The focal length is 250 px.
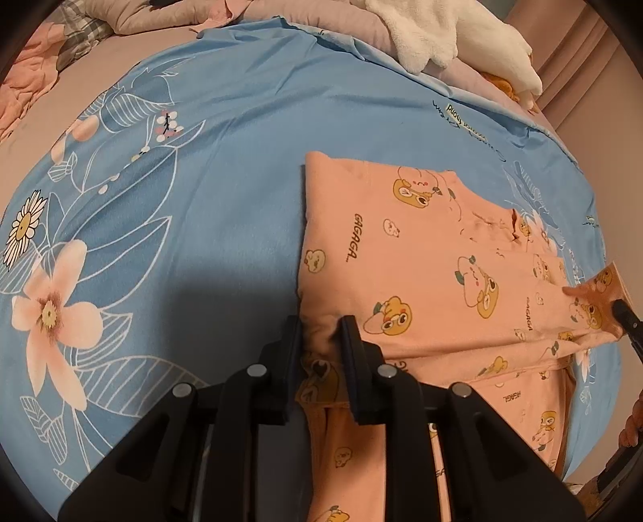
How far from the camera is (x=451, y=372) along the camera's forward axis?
4.85 inches

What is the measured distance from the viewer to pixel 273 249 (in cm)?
13.4

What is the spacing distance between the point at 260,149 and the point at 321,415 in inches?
6.65

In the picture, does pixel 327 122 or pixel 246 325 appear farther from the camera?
pixel 327 122

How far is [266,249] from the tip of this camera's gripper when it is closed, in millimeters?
52

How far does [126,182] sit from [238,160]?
3.17 inches

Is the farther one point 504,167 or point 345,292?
point 504,167

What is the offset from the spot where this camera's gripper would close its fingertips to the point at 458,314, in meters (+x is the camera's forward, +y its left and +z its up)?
(0.009, -0.087, 0.002)

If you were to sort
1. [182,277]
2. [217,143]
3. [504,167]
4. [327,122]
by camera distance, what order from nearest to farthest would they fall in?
[182,277], [217,143], [327,122], [504,167]

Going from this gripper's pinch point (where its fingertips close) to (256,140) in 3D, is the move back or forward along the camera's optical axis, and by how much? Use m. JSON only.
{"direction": "forward", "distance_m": 0.029}

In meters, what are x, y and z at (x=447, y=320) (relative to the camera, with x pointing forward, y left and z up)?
(0.136, -0.077, -0.035)

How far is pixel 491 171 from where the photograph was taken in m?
0.259

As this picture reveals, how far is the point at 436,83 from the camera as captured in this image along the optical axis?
0.324 metres

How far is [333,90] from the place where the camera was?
0.668 feet

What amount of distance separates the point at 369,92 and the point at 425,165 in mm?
110

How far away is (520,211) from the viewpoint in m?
0.249

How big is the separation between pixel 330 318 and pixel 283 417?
5.6 cm

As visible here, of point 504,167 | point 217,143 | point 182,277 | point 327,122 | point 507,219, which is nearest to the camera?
point 182,277

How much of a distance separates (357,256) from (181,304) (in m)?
0.096

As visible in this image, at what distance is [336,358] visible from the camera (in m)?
0.108

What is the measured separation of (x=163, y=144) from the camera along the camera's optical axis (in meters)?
0.132

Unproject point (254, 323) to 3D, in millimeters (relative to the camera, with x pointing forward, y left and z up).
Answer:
(117, 34, -30)

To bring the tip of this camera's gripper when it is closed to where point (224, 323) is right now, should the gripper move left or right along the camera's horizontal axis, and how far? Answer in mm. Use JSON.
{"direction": "left", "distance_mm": 48}

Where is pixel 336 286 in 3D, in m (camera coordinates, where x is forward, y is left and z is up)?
(0.121, -0.007, -0.011)

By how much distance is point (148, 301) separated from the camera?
0.343 ft

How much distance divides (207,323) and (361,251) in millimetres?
89
